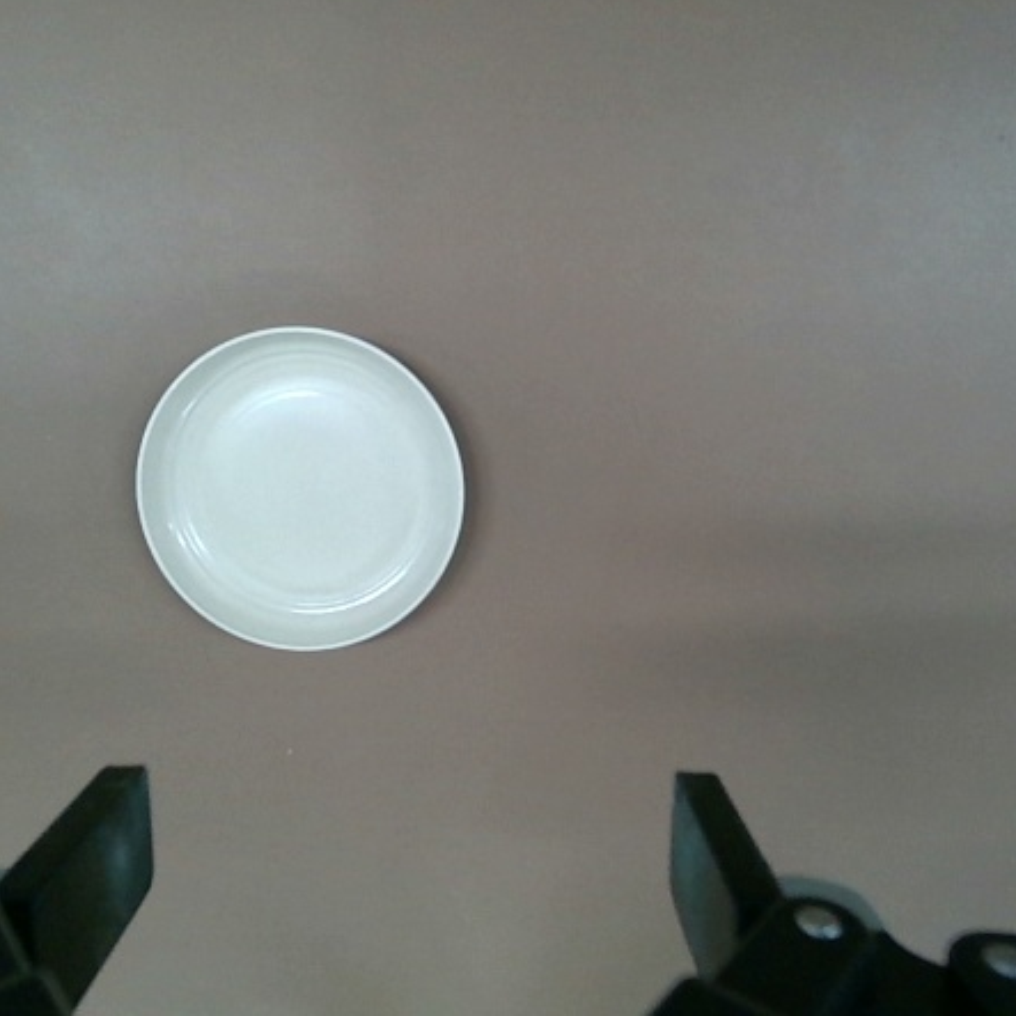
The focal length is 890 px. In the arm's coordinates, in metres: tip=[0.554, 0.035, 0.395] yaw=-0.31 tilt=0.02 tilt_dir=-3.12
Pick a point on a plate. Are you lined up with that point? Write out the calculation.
Plate: at (297, 466)
Where the gripper would land: (466, 492)
Offset right in the image: about -0.105 m
Offset up in the image: about 0.015 m
Image right, in the arm's axes = (cos(yaw), sin(yaw)) = (cos(-0.31), sin(-0.31)) = (0.952, -0.305)
Image up, in the arm's axes = (-sin(yaw), cos(yaw)) = (0.305, 0.952)
Move = offset right * image right + offset up * image up = -0.105 * (0.952, -0.305) + 0.015 * (0.305, 0.952) = (-0.095, 0.046) m
Target = tip + move = (0.554, 0.035) + (-0.095, 0.046) = (0.459, 0.081) m
Distance to move = sqrt((-0.095)^2 + 0.046^2) = 0.106 m
Lined up (within 0.02 m)? 0.106 >= 0.02, so no
